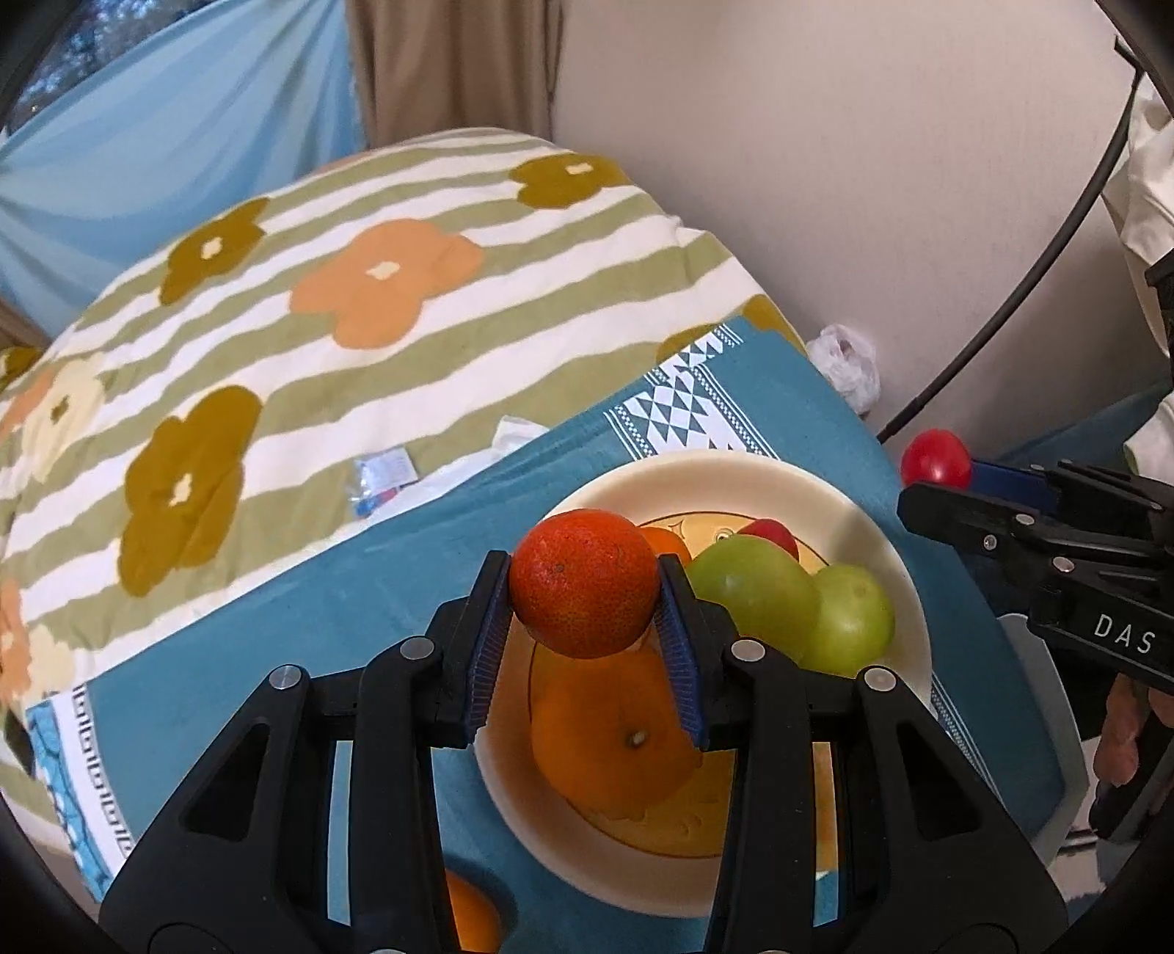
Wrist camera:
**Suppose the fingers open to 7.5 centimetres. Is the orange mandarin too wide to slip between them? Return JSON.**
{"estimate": false}

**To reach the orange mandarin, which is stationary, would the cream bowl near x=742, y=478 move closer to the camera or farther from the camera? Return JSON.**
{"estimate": "closer"}

